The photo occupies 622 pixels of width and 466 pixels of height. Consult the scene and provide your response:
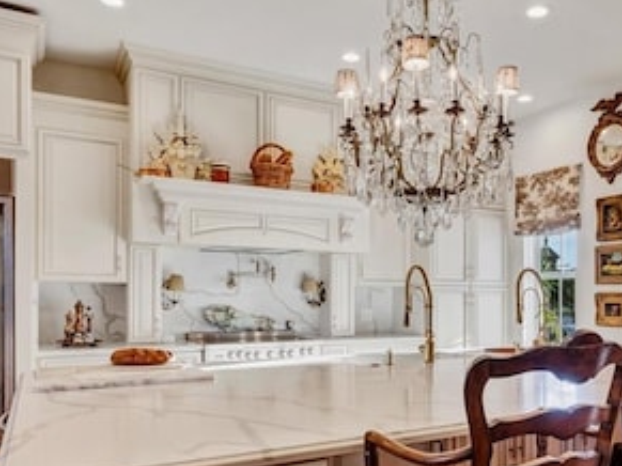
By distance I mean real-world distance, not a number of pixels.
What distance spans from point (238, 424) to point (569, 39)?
341cm

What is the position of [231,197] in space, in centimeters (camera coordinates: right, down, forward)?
(-52, -23, 463)

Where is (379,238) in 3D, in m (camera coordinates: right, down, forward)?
(0.61, 0.05, 5.42)

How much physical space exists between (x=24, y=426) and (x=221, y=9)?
2.77 meters

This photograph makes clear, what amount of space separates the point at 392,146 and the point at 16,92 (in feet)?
8.09

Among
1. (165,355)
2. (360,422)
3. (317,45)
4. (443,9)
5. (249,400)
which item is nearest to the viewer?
(360,422)

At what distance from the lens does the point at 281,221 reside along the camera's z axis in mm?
4798

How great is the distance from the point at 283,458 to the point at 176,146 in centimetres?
337

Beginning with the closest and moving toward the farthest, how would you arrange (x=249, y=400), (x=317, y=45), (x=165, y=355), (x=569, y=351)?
(x=569, y=351)
(x=249, y=400)
(x=165, y=355)
(x=317, y=45)

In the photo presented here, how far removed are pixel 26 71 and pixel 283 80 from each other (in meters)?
1.68

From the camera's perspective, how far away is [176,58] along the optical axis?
15.2 ft

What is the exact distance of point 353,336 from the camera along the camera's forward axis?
16.6 feet

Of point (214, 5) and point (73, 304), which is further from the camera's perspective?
point (73, 304)

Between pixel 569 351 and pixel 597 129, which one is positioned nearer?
pixel 569 351

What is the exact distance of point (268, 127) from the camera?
195 inches

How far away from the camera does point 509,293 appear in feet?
18.9

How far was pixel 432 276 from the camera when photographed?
555 cm

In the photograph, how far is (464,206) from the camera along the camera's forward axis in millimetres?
2854

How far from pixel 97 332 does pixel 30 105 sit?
5.26ft

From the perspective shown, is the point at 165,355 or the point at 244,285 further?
the point at 244,285

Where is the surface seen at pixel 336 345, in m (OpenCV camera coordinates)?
(0.22, 0.87, 4.81)

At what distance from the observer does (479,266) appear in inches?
224

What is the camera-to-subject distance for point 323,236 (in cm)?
495
